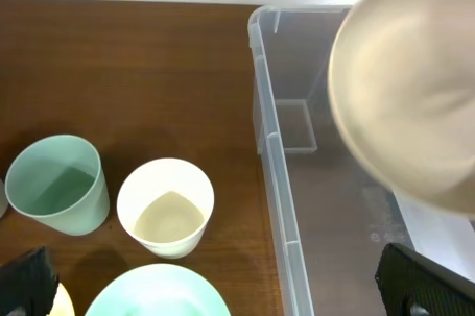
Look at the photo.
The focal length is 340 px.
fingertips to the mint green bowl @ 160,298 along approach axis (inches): 6
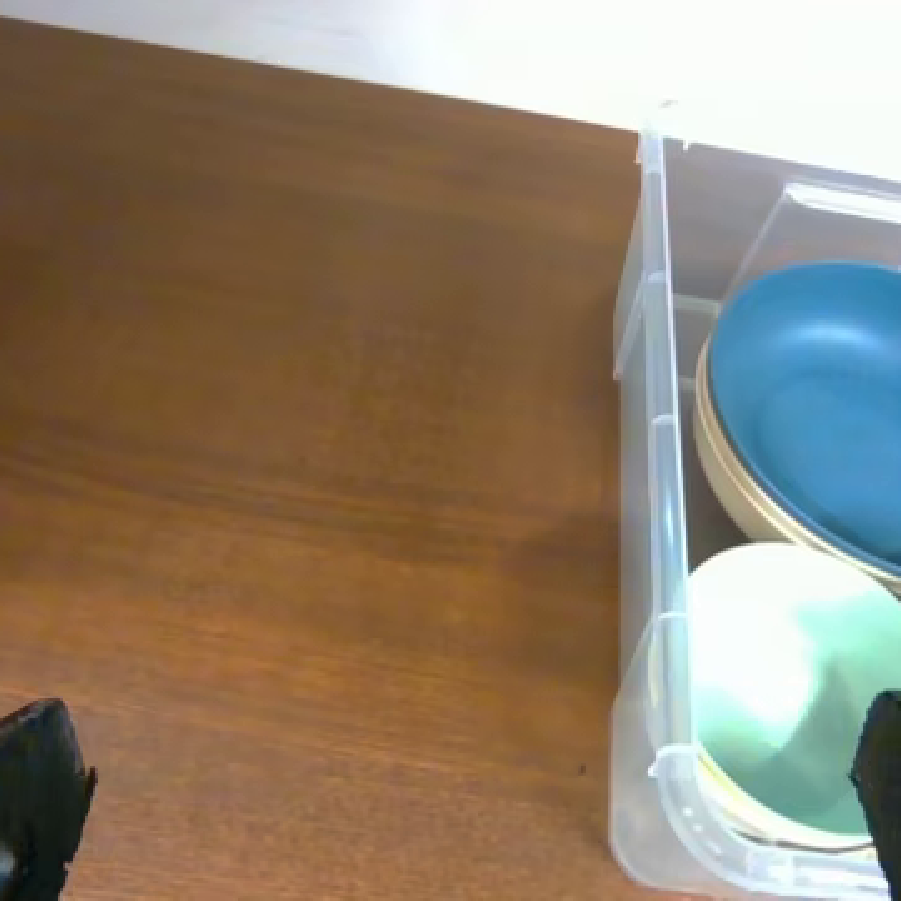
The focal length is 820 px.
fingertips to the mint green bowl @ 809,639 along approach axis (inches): 9
